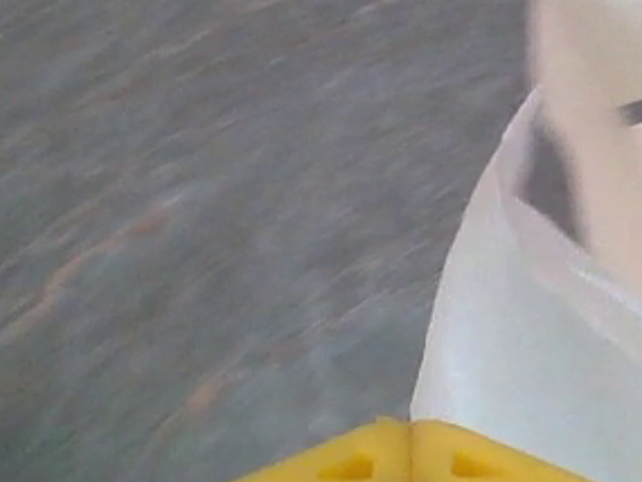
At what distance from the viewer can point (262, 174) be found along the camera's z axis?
0.455 m

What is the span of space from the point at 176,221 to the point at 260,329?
0.080 metres

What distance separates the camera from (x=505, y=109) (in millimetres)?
410

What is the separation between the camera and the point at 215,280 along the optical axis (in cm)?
44.8

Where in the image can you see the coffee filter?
(586, 366)

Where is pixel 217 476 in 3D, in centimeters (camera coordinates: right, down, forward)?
(-4.5, 10.4, 41.6)

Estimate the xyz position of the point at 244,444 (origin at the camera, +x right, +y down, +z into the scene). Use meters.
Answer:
(-0.033, 0.090, 0.415)

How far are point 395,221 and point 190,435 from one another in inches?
5.37

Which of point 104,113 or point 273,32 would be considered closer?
point 273,32

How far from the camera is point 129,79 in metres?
0.513

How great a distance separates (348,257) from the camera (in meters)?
0.421

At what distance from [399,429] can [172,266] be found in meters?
0.380

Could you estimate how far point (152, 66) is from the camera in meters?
0.509

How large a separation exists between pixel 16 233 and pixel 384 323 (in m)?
0.228

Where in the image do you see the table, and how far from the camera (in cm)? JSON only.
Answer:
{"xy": [138, 163], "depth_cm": 49.1}

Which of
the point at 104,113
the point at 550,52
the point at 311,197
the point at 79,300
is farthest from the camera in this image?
the point at 104,113

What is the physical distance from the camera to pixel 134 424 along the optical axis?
44.3 centimetres

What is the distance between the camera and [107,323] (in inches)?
18.40
